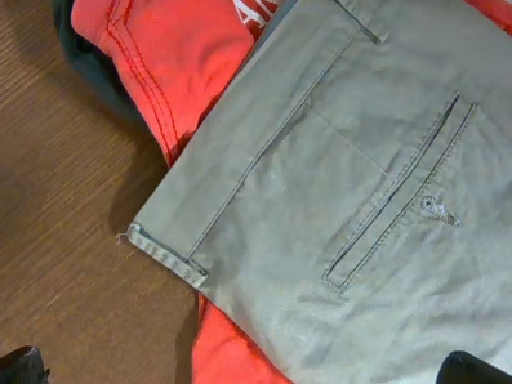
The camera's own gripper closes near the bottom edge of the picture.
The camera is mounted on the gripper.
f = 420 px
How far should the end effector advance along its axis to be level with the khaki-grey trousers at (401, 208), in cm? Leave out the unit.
14.8
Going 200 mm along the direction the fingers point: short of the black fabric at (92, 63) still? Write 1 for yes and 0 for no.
0
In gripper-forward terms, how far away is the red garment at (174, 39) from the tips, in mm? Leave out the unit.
160
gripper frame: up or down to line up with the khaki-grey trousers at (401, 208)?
down
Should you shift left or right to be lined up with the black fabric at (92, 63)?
left
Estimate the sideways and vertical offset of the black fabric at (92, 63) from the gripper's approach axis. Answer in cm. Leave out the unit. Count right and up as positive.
(-7.7, 5.4)
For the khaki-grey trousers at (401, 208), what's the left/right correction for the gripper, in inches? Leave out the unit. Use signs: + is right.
3.6
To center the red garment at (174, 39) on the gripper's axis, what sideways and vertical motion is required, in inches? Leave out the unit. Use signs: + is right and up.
(-1.4, 2.6)
